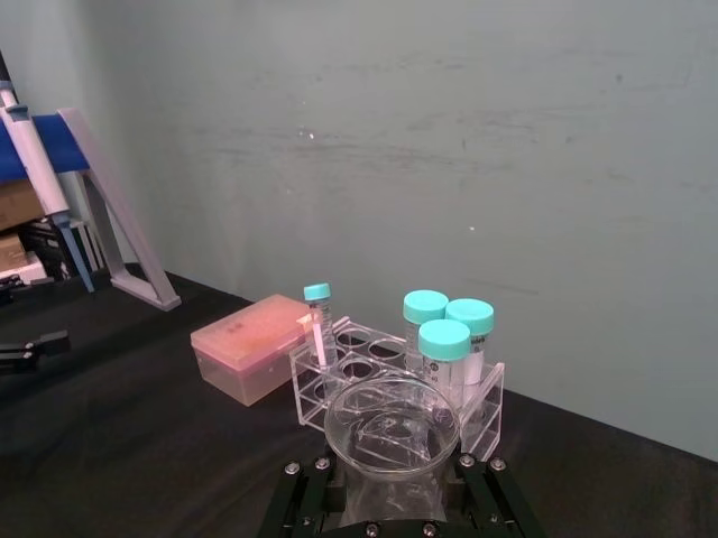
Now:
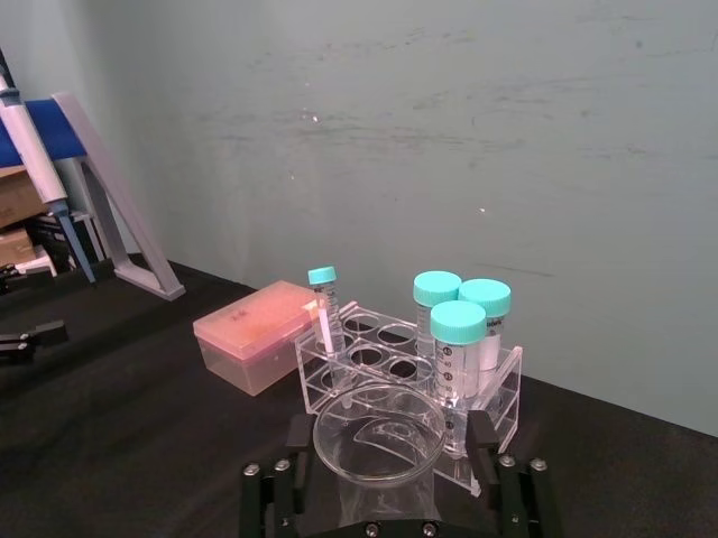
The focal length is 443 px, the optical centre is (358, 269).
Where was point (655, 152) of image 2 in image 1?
[634, 179]
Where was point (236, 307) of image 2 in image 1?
[232, 319]
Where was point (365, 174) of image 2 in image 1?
[359, 190]
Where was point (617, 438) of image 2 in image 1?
[593, 451]
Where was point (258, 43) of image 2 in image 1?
[258, 61]
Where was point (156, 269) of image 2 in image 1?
[153, 280]
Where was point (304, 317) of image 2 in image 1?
[298, 331]
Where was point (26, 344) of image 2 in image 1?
[31, 353]
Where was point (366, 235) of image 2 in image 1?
[359, 250]
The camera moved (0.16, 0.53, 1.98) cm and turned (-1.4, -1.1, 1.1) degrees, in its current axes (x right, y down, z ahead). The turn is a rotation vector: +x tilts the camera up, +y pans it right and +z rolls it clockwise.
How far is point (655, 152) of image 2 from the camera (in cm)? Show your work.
Same point in image 1: (634, 179)
Lens distortion: small
With the camera's turn undone = (634, 179) rotated by (1.4, 1.1, -1.1) degrees = (646, 161)
Parallax in x = 646 - 655 = -9 px, too small to triangulate
Estimated depth ≈ 50.6 cm
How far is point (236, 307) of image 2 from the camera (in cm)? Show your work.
Same point in image 1: (232, 319)
Lens distortion: small
With the camera's turn undone = (232, 319) rotated by (1.4, 1.1, -1.1) degrees = (242, 310)
Parallax in x = 242 - 236 = 6 px, too small to triangulate
Estimated depth ≈ 45.7 cm
